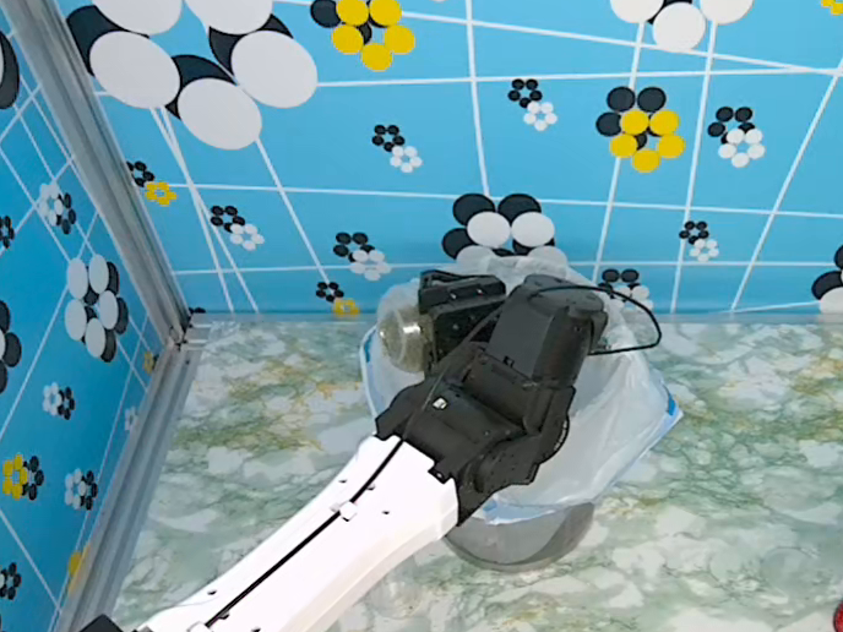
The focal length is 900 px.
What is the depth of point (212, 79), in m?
0.993
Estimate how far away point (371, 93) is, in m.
1.008
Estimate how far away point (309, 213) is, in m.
1.148
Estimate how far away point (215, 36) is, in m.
0.961
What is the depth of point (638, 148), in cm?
107.3
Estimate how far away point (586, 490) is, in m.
0.859
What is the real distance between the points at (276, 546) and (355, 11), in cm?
66.5
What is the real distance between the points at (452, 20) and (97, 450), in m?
0.669
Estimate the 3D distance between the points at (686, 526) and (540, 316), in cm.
53.3
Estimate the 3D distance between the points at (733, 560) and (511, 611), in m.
0.252
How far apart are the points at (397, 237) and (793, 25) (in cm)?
53.5
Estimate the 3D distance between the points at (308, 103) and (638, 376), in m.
0.509
